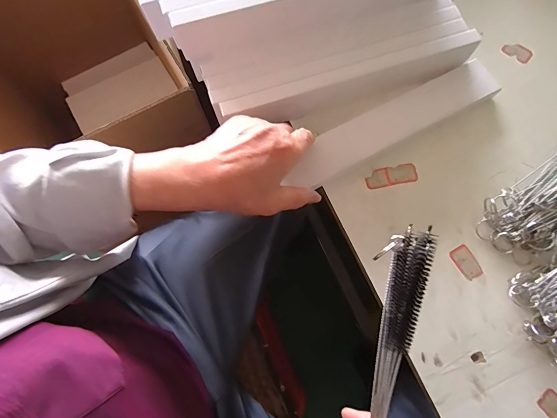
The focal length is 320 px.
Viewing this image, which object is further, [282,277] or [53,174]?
[282,277]

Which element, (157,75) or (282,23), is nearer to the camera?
(282,23)

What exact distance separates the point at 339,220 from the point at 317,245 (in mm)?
381

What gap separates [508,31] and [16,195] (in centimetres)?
59.5

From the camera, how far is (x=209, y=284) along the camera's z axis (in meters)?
0.463

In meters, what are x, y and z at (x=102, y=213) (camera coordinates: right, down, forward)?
(-0.154, 0.004, 0.283)

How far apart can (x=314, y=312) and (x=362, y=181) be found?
1.400 feet

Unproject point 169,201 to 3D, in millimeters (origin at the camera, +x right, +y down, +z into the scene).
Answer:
(-94, -7, 279)

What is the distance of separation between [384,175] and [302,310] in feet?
1.443

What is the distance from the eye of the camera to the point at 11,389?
16.1 centimetres

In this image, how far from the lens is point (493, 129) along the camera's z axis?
395 millimetres

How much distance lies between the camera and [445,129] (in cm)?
39.9

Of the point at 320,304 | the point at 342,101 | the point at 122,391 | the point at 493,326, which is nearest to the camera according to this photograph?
the point at 122,391

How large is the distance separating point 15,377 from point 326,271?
621 millimetres

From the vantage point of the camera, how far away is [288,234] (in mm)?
752

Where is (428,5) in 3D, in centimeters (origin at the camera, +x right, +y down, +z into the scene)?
(17.6, -24.0, 38.0)

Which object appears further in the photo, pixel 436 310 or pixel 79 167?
pixel 436 310

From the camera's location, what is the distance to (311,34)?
0.366 meters

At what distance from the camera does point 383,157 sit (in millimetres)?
390

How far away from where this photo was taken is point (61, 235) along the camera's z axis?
0.940 feet

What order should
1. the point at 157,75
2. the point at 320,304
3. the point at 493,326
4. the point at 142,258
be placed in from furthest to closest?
the point at 157,75 → the point at 320,304 → the point at 142,258 → the point at 493,326

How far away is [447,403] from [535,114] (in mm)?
352

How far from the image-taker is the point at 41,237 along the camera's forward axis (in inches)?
11.44
